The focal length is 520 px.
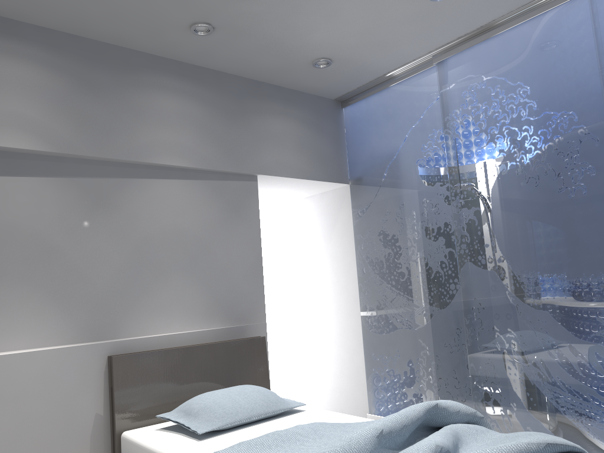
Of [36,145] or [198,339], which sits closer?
[36,145]

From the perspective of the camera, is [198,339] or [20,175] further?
[198,339]

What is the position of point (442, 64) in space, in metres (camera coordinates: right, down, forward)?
(1.01, -1.16, 3.76)

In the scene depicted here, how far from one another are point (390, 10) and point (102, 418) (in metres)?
2.90

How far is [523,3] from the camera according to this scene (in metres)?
3.20

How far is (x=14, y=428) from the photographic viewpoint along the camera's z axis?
2.59m

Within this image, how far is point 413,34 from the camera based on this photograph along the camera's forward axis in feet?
11.5

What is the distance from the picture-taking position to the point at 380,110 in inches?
168

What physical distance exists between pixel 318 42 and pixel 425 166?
119cm

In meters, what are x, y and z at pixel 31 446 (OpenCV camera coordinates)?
(-1.36, 1.11, 2.64)

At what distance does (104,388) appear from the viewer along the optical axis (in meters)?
2.94

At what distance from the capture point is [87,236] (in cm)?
313

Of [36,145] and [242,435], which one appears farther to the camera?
[36,145]

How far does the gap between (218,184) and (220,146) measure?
276mm

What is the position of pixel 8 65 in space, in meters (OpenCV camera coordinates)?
(-1.63, -0.90, 2.91)

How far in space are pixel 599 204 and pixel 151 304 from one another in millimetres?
2710

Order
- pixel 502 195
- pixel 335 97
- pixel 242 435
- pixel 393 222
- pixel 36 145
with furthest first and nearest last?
pixel 335 97 → pixel 393 222 → pixel 502 195 → pixel 36 145 → pixel 242 435

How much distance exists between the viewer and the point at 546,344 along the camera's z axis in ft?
10.3

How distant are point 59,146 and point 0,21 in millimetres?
744

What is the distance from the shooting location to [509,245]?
131 inches

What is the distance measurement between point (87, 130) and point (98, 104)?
189 mm

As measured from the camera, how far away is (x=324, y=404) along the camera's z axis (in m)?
4.76

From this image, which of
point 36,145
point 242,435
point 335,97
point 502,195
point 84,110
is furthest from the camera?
point 335,97
